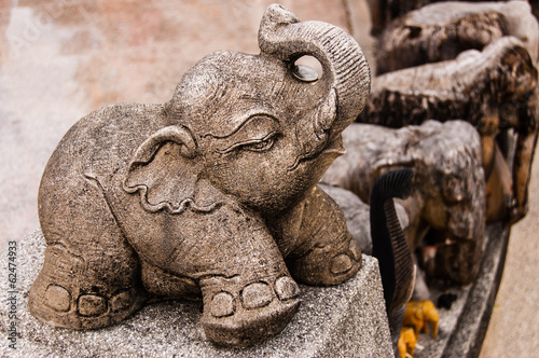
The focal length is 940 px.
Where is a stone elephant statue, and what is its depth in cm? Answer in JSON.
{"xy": [206, 190], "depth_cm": 104.9}
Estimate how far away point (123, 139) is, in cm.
106.4
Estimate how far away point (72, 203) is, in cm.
105.5
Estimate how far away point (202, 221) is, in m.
1.04
